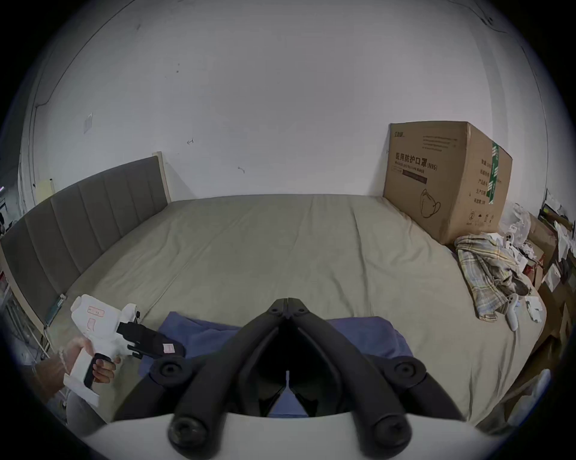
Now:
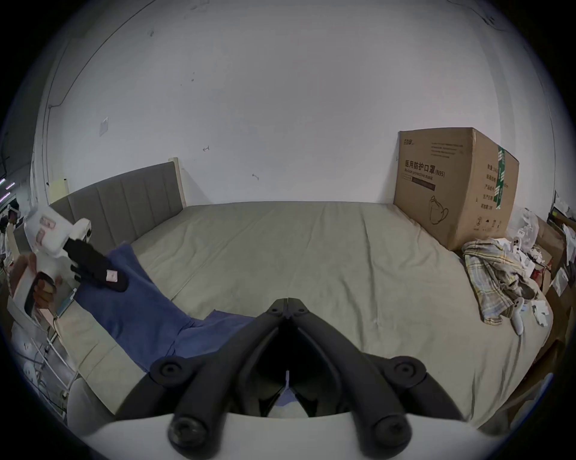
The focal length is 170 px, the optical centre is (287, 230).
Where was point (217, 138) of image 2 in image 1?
[202, 130]
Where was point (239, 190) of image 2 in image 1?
[225, 184]
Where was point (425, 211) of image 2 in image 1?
[415, 205]
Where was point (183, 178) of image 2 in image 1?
[167, 172]
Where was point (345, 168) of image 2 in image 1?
[334, 161]
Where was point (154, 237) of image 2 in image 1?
[138, 236]
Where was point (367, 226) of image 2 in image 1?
[357, 220]
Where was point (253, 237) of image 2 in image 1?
[238, 233]
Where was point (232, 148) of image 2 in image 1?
[218, 141]
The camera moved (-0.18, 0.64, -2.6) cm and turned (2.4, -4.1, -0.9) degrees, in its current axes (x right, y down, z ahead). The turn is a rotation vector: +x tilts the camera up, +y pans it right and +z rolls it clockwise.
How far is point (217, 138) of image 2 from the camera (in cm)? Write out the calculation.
In image 1: (202, 130)
Lens distortion: too large to triangulate
Estimated depth ≈ 92.7 cm
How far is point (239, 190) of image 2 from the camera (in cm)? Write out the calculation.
In image 1: (225, 184)
Lens distortion: small
Without the rotation = (225, 184) rotated by (-2.4, 4.1, 0.9) degrees = (240, 192)
Shift in y = 192 - 190 = 2 px, too small to triangulate
Estimated depth ≈ 107.3 cm
